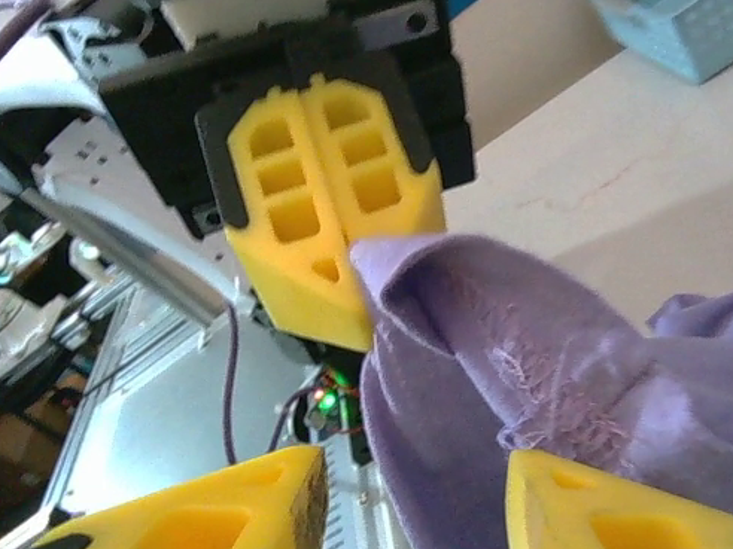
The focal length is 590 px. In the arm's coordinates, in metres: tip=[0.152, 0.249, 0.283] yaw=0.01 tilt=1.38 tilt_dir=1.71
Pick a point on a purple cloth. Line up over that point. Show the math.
Purple cloth: at (608, 384)
Spot straight below the gripper: below the picture
Offset right in the picture ≈ 0.031 m
Offset up in the picture ≈ 0.012 m
Picture right, in the arm's axes = (cos(yaw), sin(yaw)) = (cos(0.01), sin(0.01)) = (1.000, 0.010)
Picture up, in the arm's axes = (-sin(yaw), cos(yaw)) = (-0.010, 1.000)
Move = offset right × picture right + offset up × picture up = 0.031 × (1.000, 0.010) + 0.012 × (-0.010, 1.000) = (0.031, 0.012) m
New position = tip + move = (0.152, 0.249) + (0.031, 0.012) = (0.183, 0.261) m
Distance to move = √(0.031² + 0.012²) = 0.033 m
Lined up already (within 0.02 m)? 0.033 ≥ 0.02, so no
